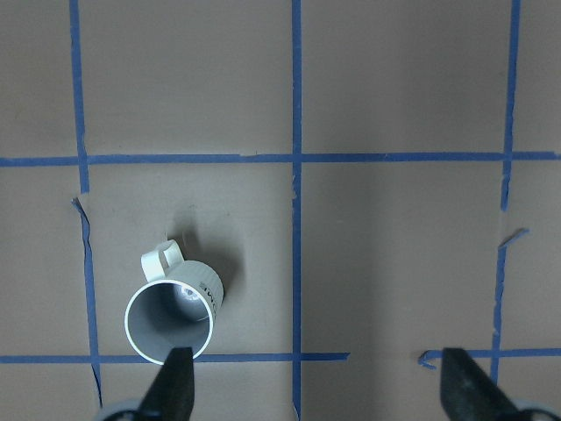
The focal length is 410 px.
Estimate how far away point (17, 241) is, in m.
0.45
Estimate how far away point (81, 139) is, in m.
0.43
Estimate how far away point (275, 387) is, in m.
0.48
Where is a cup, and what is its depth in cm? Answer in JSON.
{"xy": [170, 313], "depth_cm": 44.9}
